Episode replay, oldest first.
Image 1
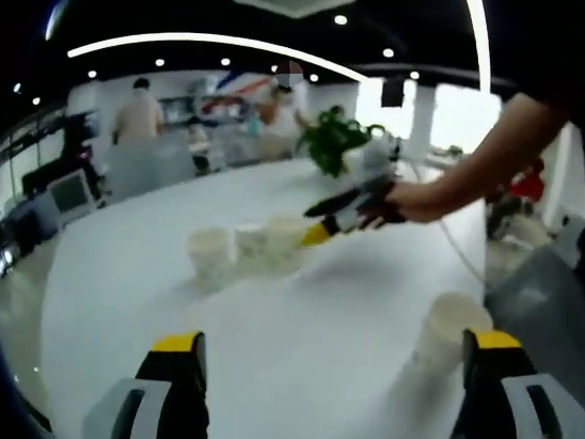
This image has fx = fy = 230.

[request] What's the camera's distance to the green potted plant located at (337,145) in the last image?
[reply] 76.0 cm.
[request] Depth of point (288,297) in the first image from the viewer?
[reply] 33.5 cm.
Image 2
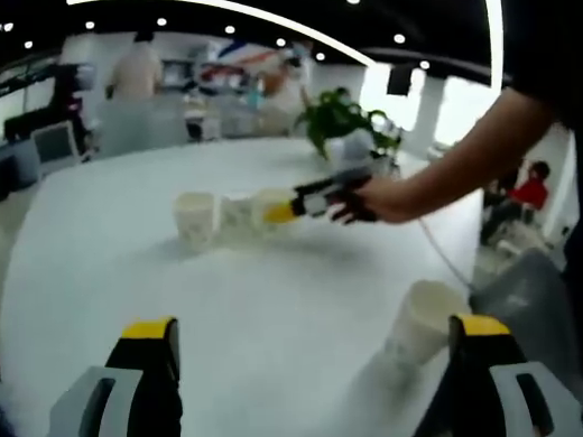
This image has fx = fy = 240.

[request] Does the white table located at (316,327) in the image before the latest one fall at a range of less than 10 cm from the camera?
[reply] No.
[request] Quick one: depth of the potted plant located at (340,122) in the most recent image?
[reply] 73.1 cm.
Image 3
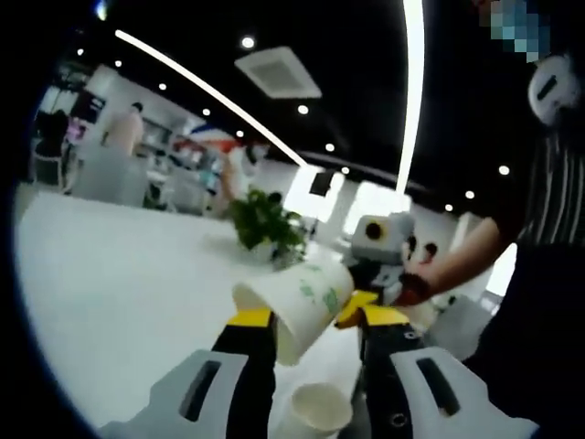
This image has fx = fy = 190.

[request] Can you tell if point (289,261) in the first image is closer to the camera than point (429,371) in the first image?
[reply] No.
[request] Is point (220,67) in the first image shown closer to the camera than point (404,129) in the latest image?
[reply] No.
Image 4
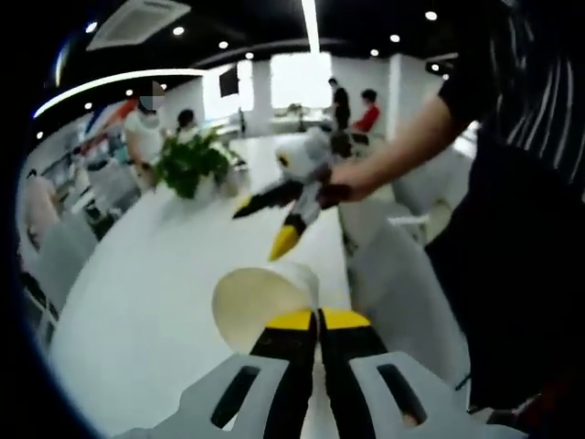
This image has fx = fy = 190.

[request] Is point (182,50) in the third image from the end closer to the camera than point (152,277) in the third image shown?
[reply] No.
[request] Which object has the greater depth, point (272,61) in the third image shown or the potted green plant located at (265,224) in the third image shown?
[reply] Point (272,61) in the third image shown.
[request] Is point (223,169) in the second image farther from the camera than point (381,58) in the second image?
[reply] No.
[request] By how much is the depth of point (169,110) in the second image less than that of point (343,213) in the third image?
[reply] 449.8 cm.
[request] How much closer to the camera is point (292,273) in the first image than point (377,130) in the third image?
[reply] 271.1 cm.
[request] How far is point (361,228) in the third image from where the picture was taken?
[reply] 25.5 cm.
